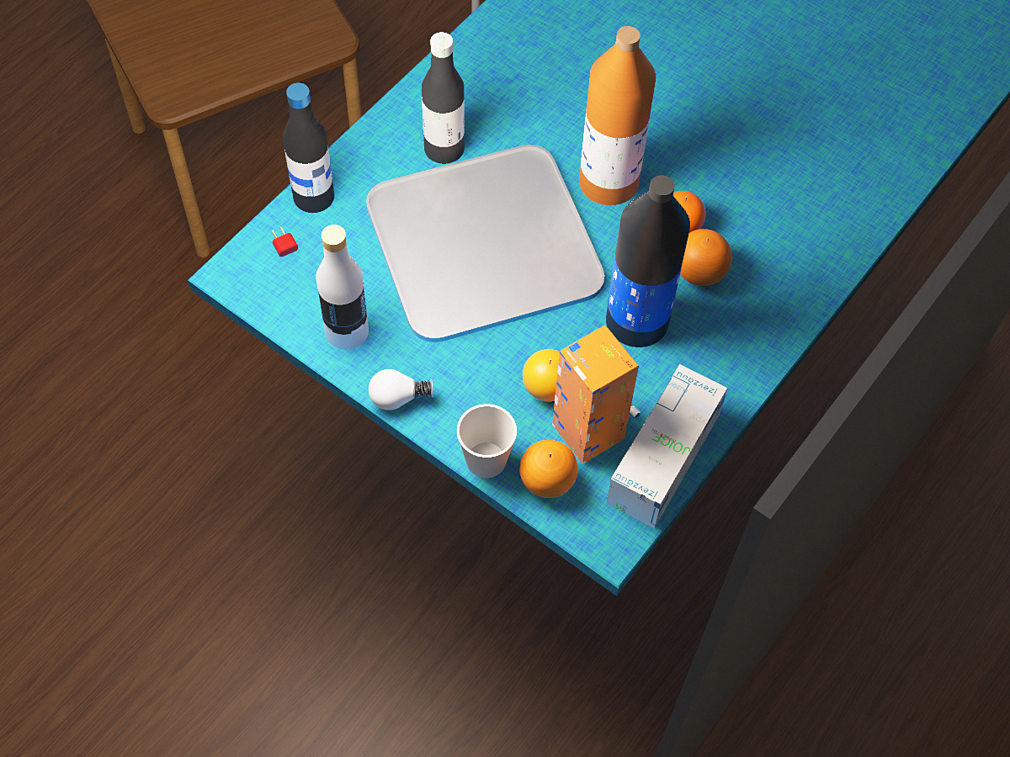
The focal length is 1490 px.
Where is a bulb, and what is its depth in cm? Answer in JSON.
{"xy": [396, 389], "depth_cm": 196.1}
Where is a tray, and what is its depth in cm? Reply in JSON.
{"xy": [483, 242], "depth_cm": 213.5}
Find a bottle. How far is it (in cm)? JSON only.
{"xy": [307, 154], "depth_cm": 204.0}
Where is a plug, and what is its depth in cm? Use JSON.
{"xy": [284, 244], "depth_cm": 211.0}
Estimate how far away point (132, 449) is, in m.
3.00
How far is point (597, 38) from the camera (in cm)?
233.3
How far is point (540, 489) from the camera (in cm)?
189.9
